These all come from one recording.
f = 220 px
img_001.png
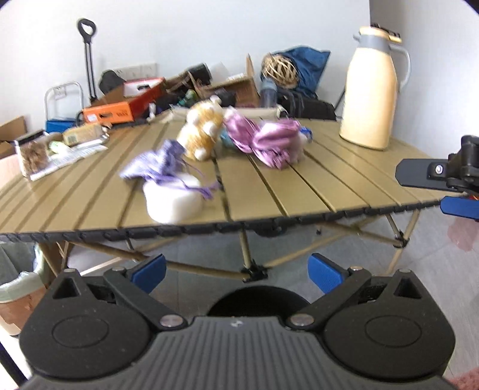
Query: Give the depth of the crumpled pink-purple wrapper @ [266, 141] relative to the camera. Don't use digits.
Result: thirty-two centimetres
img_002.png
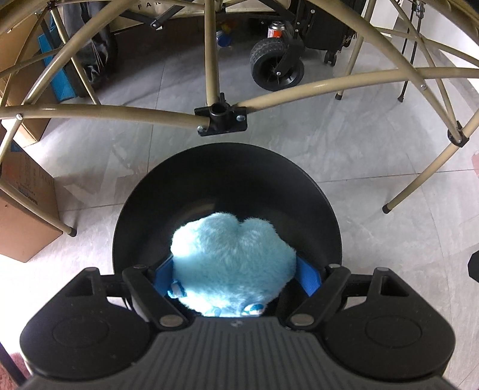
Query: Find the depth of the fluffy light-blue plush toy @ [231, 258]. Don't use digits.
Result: twelve centimetres
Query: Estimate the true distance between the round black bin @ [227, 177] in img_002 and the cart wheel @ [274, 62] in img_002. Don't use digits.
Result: fifty-three centimetres
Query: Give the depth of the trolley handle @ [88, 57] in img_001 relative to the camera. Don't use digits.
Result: seventy-one centimetres
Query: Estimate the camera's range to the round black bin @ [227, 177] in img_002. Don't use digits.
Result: twenty-seven centimetres
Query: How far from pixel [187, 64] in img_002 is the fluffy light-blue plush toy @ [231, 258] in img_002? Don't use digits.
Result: eighty-seven centimetres
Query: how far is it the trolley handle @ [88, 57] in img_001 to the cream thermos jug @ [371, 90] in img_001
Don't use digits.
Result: one hundred fourteen centimetres
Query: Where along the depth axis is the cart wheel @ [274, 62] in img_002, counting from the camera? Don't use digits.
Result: fifty-nine centimetres
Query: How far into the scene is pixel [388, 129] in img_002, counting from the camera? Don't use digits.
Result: sixty-three centimetres
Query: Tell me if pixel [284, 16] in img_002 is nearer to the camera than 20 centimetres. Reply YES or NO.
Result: NO
